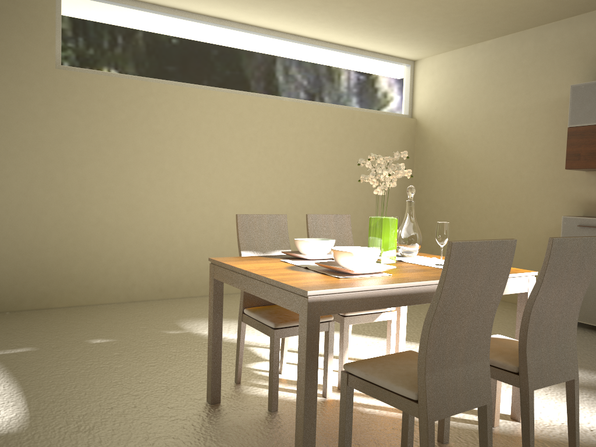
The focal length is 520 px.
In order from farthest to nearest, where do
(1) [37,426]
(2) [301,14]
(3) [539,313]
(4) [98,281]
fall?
(2) [301,14]
(4) [98,281]
(1) [37,426]
(3) [539,313]

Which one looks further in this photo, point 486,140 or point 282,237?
point 486,140

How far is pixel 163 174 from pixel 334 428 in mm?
3471

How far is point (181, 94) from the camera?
5302 mm

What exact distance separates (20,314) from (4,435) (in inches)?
96.6

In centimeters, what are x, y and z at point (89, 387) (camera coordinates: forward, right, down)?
(297, -120, 94)

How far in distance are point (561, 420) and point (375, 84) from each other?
4942 millimetres

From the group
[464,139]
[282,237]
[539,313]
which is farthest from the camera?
[464,139]

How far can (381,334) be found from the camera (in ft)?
14.1

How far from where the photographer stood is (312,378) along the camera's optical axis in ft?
6.50

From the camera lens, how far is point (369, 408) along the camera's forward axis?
2.80m

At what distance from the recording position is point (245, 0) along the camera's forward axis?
5010 mm

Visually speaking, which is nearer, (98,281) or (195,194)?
(98,281)

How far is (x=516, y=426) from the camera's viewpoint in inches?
104

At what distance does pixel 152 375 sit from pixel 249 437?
1.01 metres

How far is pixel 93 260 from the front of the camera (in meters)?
4.96

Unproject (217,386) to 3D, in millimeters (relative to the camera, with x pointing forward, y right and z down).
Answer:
(2795, -437, 881)

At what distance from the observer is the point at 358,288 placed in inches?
81.1

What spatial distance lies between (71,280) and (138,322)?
95cm

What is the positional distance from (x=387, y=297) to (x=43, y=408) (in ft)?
6.18

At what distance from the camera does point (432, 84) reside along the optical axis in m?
6.76

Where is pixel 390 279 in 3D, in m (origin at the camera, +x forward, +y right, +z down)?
(2.28, 0.41, 0.25)

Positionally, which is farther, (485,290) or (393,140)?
(393,140)
